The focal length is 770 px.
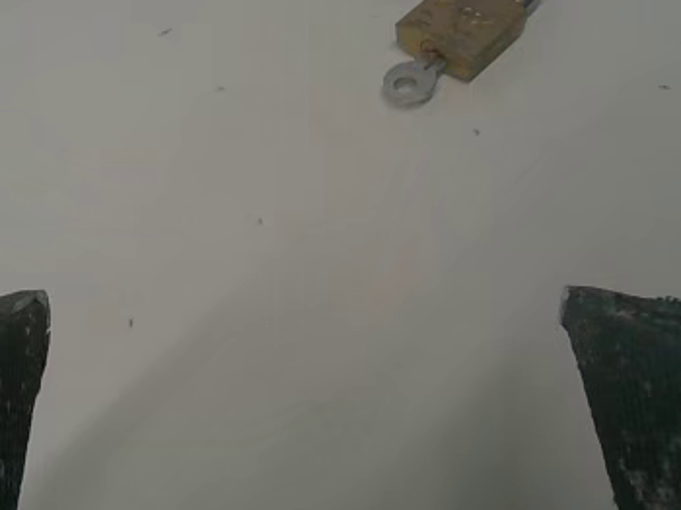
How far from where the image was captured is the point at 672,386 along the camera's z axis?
0.082 metres

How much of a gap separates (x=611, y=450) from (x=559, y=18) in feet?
0.476

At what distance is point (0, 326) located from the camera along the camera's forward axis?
0.269 ft

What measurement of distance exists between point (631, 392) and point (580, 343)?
0.014m

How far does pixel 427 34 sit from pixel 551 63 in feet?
0.108

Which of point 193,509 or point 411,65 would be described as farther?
point 411,65

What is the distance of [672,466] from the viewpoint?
82 mm

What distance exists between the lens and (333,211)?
0.179m

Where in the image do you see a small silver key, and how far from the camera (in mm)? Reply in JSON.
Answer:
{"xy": [409, 82], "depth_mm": 202}

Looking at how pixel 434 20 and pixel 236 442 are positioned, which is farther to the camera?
pixel 434 20

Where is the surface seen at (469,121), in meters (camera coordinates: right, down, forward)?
(0.031, -0.033, 0.192)

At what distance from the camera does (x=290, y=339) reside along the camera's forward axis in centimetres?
15.9

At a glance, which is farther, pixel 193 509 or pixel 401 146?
pixel 401 146

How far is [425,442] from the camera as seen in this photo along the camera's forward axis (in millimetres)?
140

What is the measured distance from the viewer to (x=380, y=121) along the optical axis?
0.195m

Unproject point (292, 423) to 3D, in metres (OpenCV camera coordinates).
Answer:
(-0.009, 0.032, 0.147)

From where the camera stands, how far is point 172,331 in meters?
0.163

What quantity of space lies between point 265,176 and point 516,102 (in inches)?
2.53
